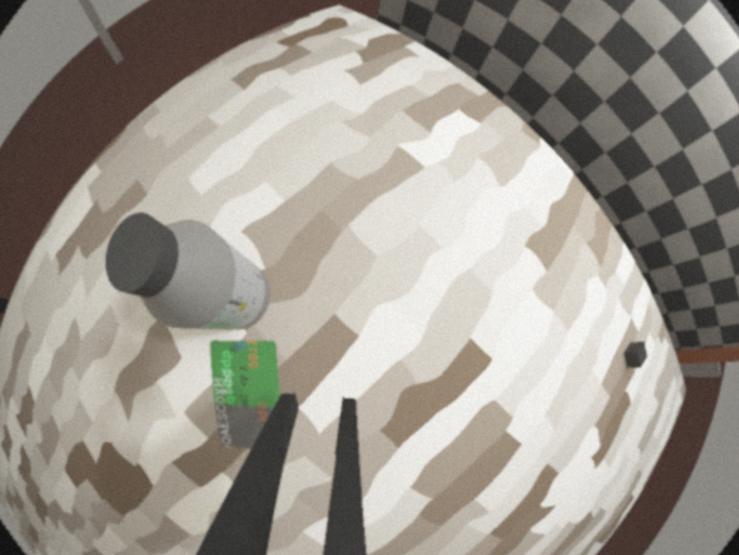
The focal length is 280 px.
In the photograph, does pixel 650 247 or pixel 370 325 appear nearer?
pixel 370 325

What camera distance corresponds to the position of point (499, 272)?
0.22m

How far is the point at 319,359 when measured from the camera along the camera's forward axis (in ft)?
0.62

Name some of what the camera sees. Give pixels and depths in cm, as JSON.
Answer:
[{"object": "bottle", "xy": [186, 273], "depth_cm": 9.2}, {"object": "block", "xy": [635, 355], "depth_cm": 20.3}, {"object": "card", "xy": [244, 388], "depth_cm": 17.8}]

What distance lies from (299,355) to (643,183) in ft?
1.61

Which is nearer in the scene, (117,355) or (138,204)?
(117,355)

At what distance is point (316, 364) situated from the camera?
18.8 centimetres

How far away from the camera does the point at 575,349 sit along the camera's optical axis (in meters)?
0.21

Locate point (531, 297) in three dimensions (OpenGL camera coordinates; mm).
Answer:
(145, -18, -217)

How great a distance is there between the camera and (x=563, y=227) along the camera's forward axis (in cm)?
23.7

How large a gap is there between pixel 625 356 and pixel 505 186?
0.25 metres

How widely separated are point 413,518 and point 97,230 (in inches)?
15.95

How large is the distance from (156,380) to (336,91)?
31.6 cm

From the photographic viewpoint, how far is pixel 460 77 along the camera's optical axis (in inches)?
10.35

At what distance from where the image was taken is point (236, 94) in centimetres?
22.5

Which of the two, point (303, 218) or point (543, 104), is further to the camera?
point (543, 104)

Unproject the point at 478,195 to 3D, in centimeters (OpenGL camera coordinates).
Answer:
(9.9, 7.5, -23.0)

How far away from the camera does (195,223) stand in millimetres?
109
